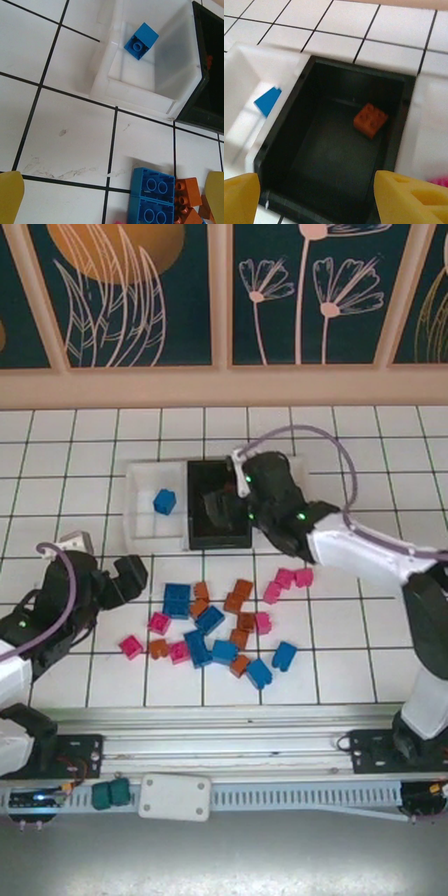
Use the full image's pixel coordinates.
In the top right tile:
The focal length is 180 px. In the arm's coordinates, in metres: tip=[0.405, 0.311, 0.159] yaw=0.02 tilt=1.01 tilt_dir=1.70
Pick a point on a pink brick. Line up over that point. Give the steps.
Pink brick: pixel (444, 181)
Going straight down, the gripper lands at: (336, 204)
Error right in the picture: about 0.114 m
Error up in the picture: about 0.017 m
Picture right, in the arm's axes = (cos(yaw), sin(yaw)) = (cos(0.02), sin(0.02)) = (1.000, 0.020)
Picture up, in the arm's axes = (-sin(yaw), cos(yaw)) = (-0.020, 1.000)
Move = error right * picture right + error up * picture up = 0.114 * (1.000, 0.020) + 0.017 * (-0.020, 1.000) = (0.114, 0.019) m
New position = tip + move = (0.405, 0.311) + (0.114, 0.019) = (0.519, 0.330) m
Length of the move = sqrt(0.114^2 + 0.019^2) = 0.116 m
Already lined up (within 0.02 m)? 0.116 >= 0.02, so no
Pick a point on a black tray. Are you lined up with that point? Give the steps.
Black tray: pixel (339, 159)
Going straight down, the gripper lands at: (336, 204)
Error right in the picture: about 0.008 m
Error up in the picture: about 0.052 m
Picture right, in the arm's axes = (cos(yaw), sin(yaw)) = (cos(0.02), sin(0.02)) = (1.000, 0.020)
Picture up, in the arm's axes = (-sin(yaw), cos(yaw)) = (-0.020, 1.000)
Move = error right * picture right + error up * picture up = 0.008 * (1.000, 0.020) + 0.052 * (-0.020, 1.000) = (0.007, 0.052) m
New position = tip + move = (0.405, 0.311) + (0.007, 0.052) = (0.412, 0.363) m
Length of the move = sqrt(0.007^2 + 0.052^2) = 0.052 m
Lined up (within 0.02 m)? 0.052 >= 0.02, so no
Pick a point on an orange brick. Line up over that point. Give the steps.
Orange brick: pixel (371, 119)
Going straight down, the gripper lands at: (336, 204)
Error right in the picture: about 0.052 m
Error up in the picture: about 0.093 m
Picture right, in the arm's axes = (cos(yaw), sin(yaw)) = (cos(0.02), sin(0.02)) = (1.000, 0.020)
Picture up, in the arm's axes = (-sin(yaw), cos(yaw)) = (-0.020, 1.000)
Move = error right * picture right + error up * picture up = 0.052 * (1.000, 0.020) + 0.093 * (-0.020, 1.000) = (0.050, 0.094) m
New position = tip + move = (0.405, 0.311) + (0.050, 0.094) = (0.455, 0.405) m
Length of the move = sqrt(0.050^2 + 0.094^2) = 0.106 m
Already lined up (within 0.02 m)? 0.106 >= 0.02, so no
